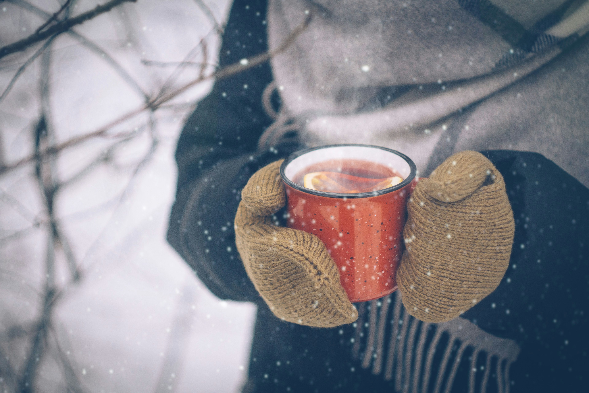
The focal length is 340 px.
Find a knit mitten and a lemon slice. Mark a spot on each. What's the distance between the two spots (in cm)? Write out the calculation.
Knit mitten: pixel (455, 238), depth ≈ 20.2 cm
Lemon slice: pixel (346, 182), depth ≈ 22.7 cm
Difference in the image plane ≈ 7.0 cm
Depth difference = 22.7 − 20.2 = 2.5 cm
Total distance = √(difference in the image plane² + depth difference²) = √(7.0² + 2.5²) = 7.4 cm
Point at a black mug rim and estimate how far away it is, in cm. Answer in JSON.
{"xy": [347, 195], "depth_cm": 18.6}
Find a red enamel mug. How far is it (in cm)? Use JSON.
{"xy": [353, 214], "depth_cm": 19.2}
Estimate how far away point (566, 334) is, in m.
0.287
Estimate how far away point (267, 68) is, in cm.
31.9
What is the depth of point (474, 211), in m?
0.193
